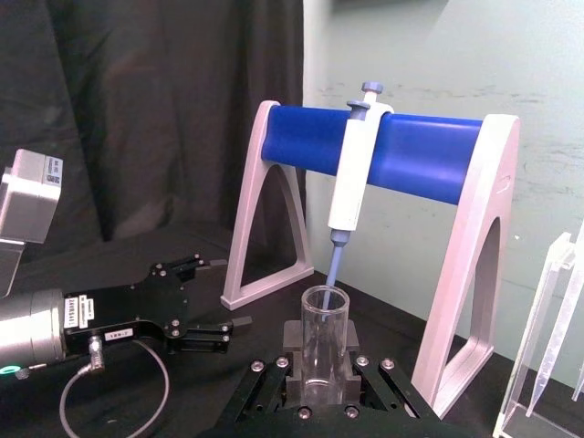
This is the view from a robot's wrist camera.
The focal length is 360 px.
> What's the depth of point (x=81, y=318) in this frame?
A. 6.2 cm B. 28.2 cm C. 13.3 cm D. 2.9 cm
B
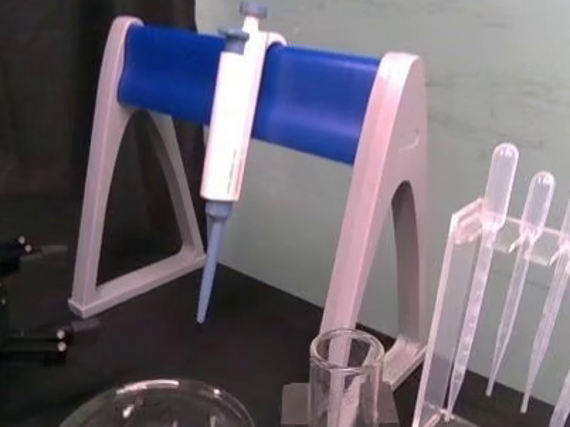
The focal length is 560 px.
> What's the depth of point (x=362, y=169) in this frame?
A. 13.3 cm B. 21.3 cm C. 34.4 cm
C
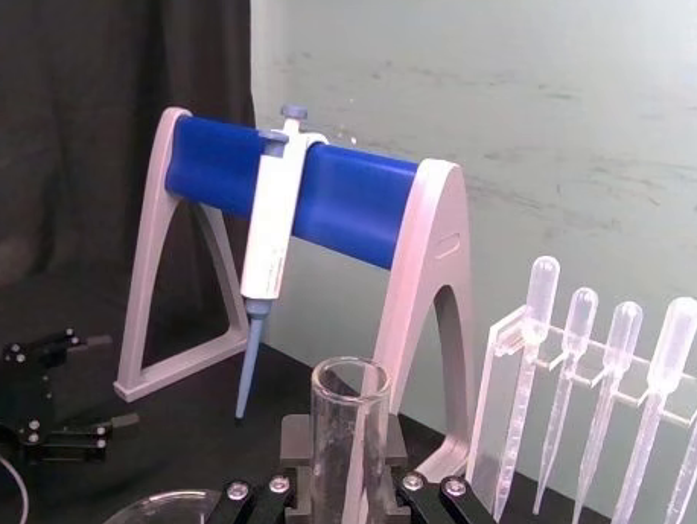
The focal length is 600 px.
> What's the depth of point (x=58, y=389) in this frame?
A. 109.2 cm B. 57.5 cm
B
